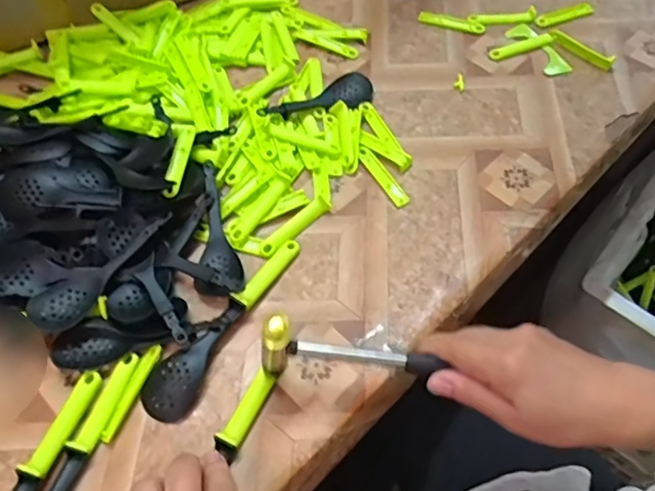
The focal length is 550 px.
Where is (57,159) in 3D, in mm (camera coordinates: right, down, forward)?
(-232, -74, 476)

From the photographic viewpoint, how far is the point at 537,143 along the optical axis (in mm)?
547

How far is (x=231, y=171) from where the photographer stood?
0.516 m

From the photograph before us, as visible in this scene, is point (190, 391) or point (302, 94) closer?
point (190, 391)

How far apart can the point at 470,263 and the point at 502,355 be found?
0.440ft

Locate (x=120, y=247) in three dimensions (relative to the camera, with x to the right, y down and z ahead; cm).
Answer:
(-16.9, 0.2, 45.4)

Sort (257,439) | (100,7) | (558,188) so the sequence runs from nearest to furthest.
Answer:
(257,439)
(558,188)
(100,7)

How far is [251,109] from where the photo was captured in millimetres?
550

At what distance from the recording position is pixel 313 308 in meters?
0.452

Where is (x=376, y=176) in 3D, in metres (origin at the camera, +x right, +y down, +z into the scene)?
(0.047, -0.065, 0.522)

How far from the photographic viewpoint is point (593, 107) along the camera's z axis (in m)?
0.578

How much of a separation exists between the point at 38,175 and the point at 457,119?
391mm

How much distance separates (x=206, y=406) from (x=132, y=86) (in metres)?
0.316

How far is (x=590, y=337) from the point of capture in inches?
29.43

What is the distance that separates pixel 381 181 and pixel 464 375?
21.4 centimetres

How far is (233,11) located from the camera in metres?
0.632

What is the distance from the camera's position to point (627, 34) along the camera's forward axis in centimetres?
63.9

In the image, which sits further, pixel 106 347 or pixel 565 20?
pixel 565 20

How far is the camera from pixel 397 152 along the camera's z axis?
52.8cm

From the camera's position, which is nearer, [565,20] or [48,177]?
[48,177]

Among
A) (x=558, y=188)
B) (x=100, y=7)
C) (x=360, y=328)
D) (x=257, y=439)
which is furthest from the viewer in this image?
(x=100, y=7)

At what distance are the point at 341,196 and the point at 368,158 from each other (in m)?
0.050

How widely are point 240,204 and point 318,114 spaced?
0.133 meters
